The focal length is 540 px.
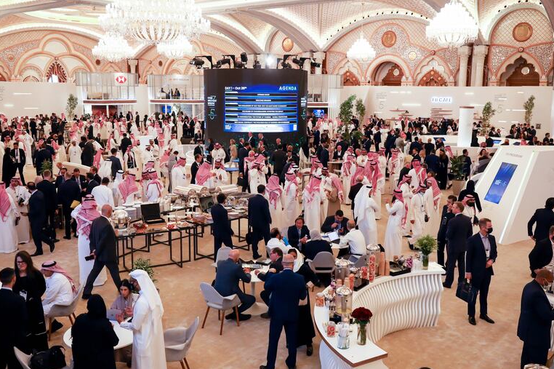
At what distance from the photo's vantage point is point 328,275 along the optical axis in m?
7.35

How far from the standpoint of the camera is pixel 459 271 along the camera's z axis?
296 inches

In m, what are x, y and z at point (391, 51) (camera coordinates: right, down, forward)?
(5.66, -6.58, 26.47)

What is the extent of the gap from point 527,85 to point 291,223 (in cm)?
1690

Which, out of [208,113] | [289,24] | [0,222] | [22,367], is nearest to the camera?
[22,367]

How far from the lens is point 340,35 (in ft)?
90.3

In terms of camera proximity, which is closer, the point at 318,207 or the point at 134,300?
the point at 134,300

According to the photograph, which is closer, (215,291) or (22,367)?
(22,367)

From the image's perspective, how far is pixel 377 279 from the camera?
20.0 ft

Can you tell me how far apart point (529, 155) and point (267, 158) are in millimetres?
6988

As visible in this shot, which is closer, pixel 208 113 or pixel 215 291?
pixel 215 291

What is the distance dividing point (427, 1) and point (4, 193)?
17914 mm

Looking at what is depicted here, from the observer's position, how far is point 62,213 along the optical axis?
413 inches

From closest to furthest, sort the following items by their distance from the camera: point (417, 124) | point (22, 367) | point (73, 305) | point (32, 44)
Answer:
point (22, 367)
point (73, 305)
point (417, 124)
point (32, 44)

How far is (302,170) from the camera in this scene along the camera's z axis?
13116mm

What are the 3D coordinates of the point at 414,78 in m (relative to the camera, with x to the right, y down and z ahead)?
(6.64, -5.14, 25.95)

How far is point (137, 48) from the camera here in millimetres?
34815

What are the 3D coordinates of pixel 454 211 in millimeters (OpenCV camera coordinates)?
(2439, 369, 7361)

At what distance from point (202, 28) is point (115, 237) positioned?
6626 mm

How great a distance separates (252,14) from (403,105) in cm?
831

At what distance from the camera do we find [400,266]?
21.2 feet

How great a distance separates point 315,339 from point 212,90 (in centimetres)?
1294

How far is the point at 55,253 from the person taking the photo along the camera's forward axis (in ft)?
29.8
